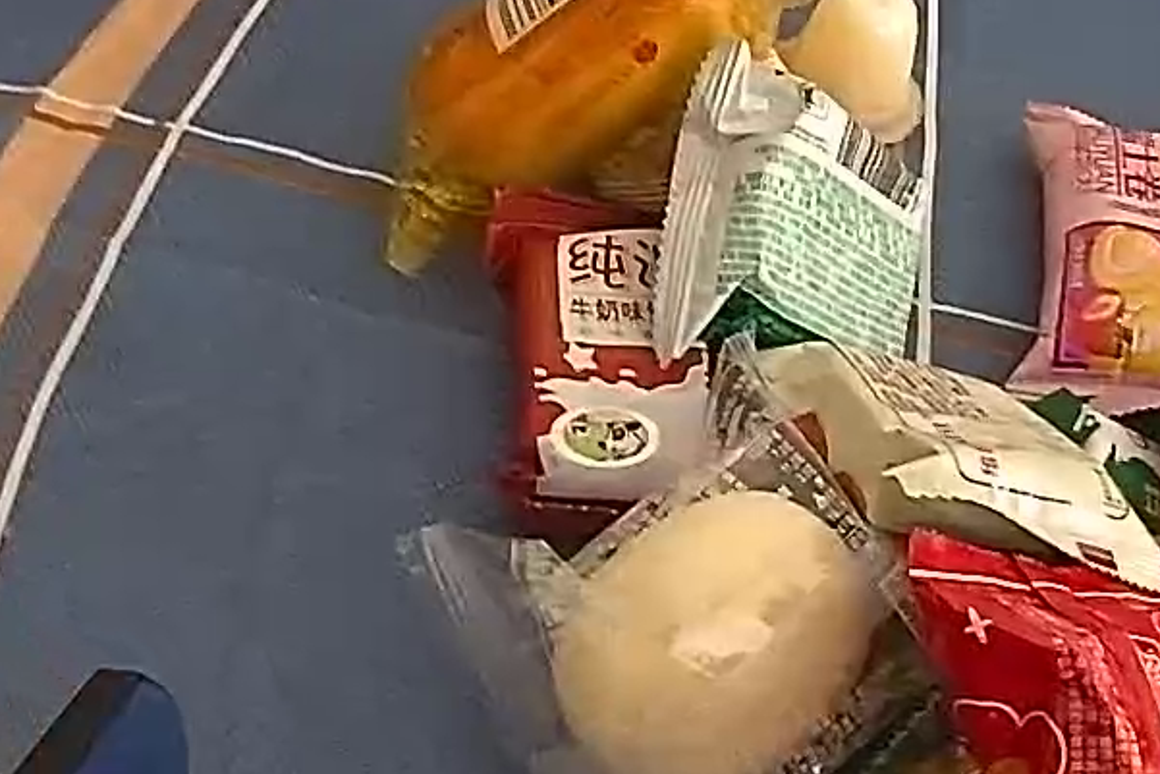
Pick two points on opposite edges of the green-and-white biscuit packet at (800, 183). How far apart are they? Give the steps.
Real span ≈ 5.5 cm
Opposite edges: (781, 340), (812, 87)
Span in the image = √((812 - 781)² + (340 - 87)²) = 255 px
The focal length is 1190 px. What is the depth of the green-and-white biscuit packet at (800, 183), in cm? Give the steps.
Depth = focal length × real span / span in the image = 1190 × 5.5 / 255 = 25.7 cm
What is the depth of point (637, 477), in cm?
23.3
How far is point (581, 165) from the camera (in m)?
0.27
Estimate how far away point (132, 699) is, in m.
0.09
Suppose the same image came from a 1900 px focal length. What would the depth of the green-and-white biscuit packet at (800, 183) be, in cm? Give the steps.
Depth = focal length × real span / span in the image = 1900 × 5.5 / 255 = 41.0 cm
